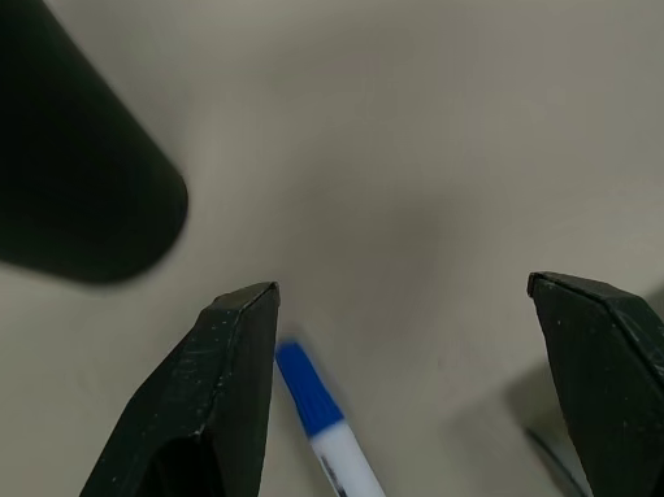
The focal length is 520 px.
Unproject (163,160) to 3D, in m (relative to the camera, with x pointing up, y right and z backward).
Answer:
(0.034, -0.064, -0.197)

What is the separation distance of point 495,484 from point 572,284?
10.8 cm

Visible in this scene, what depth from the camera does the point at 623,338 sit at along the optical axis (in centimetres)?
7.0

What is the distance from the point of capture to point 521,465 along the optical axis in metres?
0.17

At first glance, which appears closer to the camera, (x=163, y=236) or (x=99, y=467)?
(x=99, y=467)

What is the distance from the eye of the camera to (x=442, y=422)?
0.18 metres

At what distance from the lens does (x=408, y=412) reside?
180 millimetres

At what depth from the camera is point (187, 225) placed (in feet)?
0.70

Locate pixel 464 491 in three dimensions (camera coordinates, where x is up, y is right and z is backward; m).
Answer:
(-0.082, 0.045, -0.170)

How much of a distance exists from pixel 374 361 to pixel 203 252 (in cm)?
8.2

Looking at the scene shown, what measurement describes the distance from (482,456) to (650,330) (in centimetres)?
11.8

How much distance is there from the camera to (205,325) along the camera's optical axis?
0.08m

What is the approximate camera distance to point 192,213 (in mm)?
215

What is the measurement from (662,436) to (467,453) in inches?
4.77

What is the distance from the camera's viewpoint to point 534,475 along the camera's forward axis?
0.545ft

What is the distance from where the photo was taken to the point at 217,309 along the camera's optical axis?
8.1cm

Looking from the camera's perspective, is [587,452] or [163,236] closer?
[587,452]

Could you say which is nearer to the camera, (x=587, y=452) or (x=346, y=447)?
(x=587, y=452)

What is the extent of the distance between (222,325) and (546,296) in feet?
0.21

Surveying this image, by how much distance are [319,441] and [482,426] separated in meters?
0.06

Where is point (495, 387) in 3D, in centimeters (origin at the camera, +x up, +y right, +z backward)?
(-4.9, 5.7, -17.7)
